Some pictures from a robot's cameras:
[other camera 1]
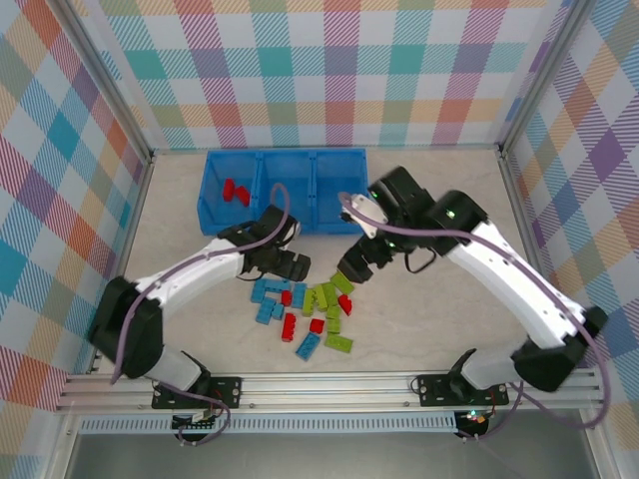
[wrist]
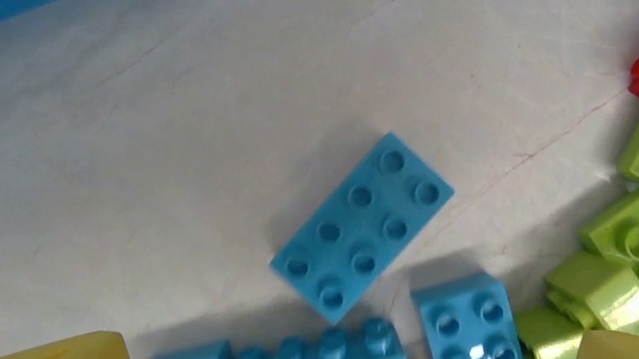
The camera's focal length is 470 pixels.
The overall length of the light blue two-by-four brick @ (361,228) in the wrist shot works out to 63 millimeters.
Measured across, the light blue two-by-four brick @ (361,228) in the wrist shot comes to 31 millimeters.
